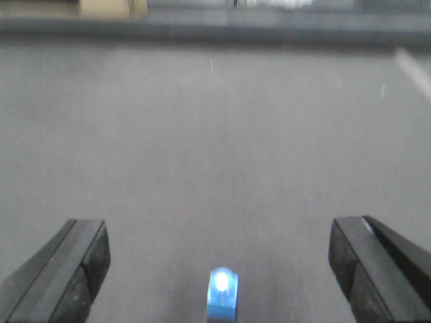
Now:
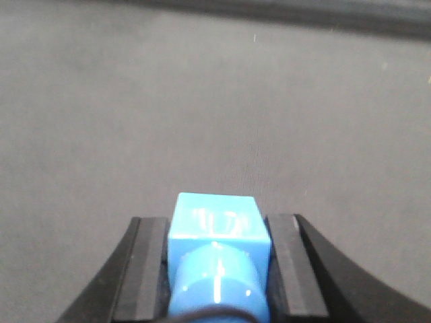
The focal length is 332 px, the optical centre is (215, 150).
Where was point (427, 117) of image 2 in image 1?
[381, 131]
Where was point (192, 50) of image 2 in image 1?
[150, 84]
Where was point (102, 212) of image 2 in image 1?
hidden
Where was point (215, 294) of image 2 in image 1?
out of view
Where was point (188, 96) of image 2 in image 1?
[149, 133]
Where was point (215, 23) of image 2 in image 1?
[171, 54]
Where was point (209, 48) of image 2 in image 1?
[166, 81]
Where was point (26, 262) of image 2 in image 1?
out of view
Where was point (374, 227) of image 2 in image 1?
hidden
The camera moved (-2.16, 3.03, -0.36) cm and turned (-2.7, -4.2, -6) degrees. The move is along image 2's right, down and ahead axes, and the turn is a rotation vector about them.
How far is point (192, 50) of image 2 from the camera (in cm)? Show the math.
Match in image 1: (150, 84)
Lens distortion: small
Without the rotation = (150, 84) rotated by (2.7, 4.2, 6) degrees = (182, 63)
Disparity in y = 63 - 50 = 13 px
Pixels from centre = 63 - 150 = -87 px
Depth = (focal length * move down - pixels from centre * move ahead) / disparity = (332 * 3.03 - (-87) * (-0.36)) / 13 = (1005.96 - 31.32) / 13 = 974.64 / 13 = 75.0 cm
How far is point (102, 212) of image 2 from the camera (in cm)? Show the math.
Match in image 1: hidden, so can't triangulate
Depth by eye ~ 42.9 cm
